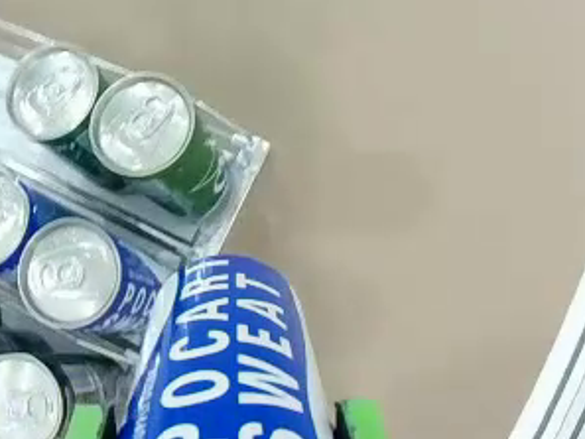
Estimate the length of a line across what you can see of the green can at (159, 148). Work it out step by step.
Actual span ≈ 4.7 cm
Endpoints: (136, 183), (192, 100)
Apparent span = √((192 - 136)² + (183 - 100)²) = 100 px
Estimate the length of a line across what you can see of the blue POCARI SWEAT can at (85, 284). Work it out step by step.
Actual span ≈ 4.8 cm
Endpoints: (72, 326), (103, 229)
Apparent span = √((103 - 72)² + (326 - 229)²) = 102 px
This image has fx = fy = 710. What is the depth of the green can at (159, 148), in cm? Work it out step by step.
Depth = focal length × actual span / apparent span = 710 × 4.7 / 100 = 33.4 cm
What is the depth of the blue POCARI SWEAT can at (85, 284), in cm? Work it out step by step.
Depth = focal length × actual span / apparent span = 710 × 4.8 / 102 = 33.4 cm
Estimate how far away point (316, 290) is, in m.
0.447
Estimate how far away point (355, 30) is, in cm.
47.7
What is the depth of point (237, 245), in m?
0.460
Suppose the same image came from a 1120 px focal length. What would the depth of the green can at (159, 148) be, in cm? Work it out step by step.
Depth = focal length × actual span / apparent span = 1120 × 4.7 / 100 = 52.6 cm
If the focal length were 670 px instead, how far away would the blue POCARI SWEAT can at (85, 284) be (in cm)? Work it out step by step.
Depth = focal length × actual span / apparent span = 670 × 4.8 / 102 = 31.5 cm
